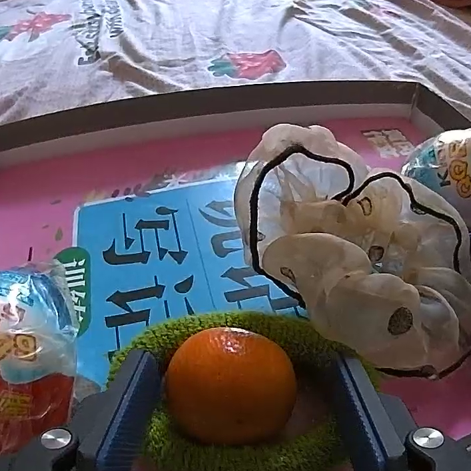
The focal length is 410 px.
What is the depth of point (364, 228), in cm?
14.2
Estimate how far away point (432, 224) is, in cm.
14.9
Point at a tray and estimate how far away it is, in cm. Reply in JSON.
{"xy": [28, 176], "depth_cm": 21.8}
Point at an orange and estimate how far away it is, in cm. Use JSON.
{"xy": [228, 380], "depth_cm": 10.8}
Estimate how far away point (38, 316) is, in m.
0.111
